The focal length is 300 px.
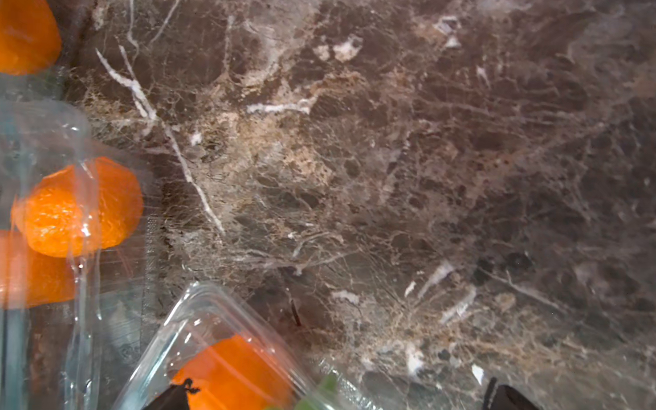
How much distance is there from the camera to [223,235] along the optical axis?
19.3 centimetres

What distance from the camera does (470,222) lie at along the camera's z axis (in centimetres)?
15.2

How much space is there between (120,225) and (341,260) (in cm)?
14.0

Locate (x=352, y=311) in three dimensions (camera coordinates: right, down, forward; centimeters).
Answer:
(1.4, 5.6, 16.4)

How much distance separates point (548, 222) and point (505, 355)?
64 mm

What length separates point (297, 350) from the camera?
17.1 cm

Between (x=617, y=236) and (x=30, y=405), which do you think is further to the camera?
(x=30, y=405)

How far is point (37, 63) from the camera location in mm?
235

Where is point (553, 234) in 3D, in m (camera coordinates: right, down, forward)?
(0.109, 0.014, 0.141)

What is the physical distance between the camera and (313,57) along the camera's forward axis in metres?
0.187

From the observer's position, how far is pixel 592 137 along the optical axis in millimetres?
141

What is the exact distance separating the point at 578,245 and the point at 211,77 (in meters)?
0.229

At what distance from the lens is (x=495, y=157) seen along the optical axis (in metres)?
0.152

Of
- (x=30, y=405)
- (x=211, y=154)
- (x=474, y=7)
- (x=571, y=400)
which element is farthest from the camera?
(x=30, y=405)

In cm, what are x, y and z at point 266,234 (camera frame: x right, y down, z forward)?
(-3.8, 1.7, 18.5)

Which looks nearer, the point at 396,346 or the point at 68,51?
the point at 396,346

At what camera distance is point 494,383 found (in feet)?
0.460

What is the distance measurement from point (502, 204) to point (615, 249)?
0.051 meters

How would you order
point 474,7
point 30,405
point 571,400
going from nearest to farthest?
point 571,400
point 474,7
point 30,405

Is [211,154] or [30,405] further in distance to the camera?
[30,405]

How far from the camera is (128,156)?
8.72 inches

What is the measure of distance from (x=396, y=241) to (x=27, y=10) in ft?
0.933

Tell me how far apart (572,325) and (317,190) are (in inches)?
5.60
